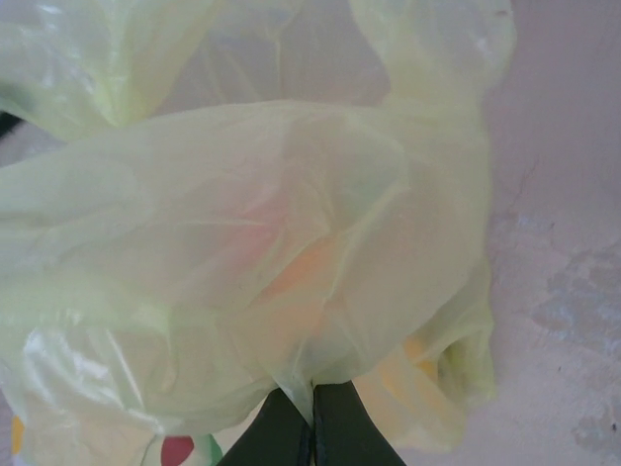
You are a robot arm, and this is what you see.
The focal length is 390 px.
**Who's farther from the camera here, the spot at pixel (536, 296) or the spot at pixel (447, 70)?**
spot at pixel (536, 296)

**Need to know the nearer one: the spot at pixel (566, 97) or the spot at pixel (620, 247).**
spot at pixel (620, 247)

**How far apart are the spot at pixel (573, 331) and the spot at pixel (620, 247) in real space, point to point? I need it in centimeters.**
7.7

**What distance is the spot at pixel (573, 331) from the camera at? I need it in centimeters.**
29.3

**Check: the spot at pixel (541, 369) nearer than 60 cm to camera? (Y/N)**
Y.

**How far away from the viewer does the spot at pixel (596, 319) sit? I need it in centimeters.**
29.1

**what's the real distance the spot at pixel (541, 369) to the spot at pixel (447, 70)
I need it in centimeters.**
22.9

